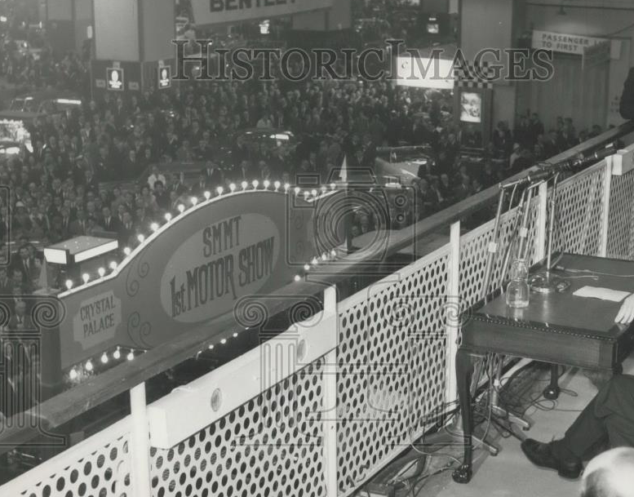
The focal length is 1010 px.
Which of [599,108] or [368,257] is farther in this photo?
[599,108]

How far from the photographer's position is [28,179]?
16847mm

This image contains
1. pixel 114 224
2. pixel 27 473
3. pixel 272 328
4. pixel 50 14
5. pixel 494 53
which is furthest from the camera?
pixel 50 14

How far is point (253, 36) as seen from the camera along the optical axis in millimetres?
32778

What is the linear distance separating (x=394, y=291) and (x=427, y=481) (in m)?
0.81

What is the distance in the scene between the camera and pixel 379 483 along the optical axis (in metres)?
4.13

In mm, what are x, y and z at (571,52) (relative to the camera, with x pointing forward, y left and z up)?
(22852, -5827, 4483)

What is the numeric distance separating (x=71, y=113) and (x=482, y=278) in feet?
57.1

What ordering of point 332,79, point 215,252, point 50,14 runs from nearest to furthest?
1. point 215,252
2. point 332,79
3. point 50,14

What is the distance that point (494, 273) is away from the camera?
515cm

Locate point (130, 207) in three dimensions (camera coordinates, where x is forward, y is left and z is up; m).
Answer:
(14.98, 2.74, 0.60)

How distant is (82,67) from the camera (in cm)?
2929

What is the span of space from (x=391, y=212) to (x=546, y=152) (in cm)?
596

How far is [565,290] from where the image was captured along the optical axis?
4.40 metres

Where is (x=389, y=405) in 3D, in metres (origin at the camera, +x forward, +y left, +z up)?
(4.31, -0.31, -0.67)

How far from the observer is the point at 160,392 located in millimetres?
8356

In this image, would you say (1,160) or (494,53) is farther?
(494,53)

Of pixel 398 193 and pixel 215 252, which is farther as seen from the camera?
pixel 398 193

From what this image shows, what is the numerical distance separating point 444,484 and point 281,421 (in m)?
0.93

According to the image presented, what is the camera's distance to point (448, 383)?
4.80m

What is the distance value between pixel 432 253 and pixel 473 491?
104 centimetres

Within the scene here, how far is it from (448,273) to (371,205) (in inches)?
288

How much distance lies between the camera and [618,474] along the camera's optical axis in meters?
2.20
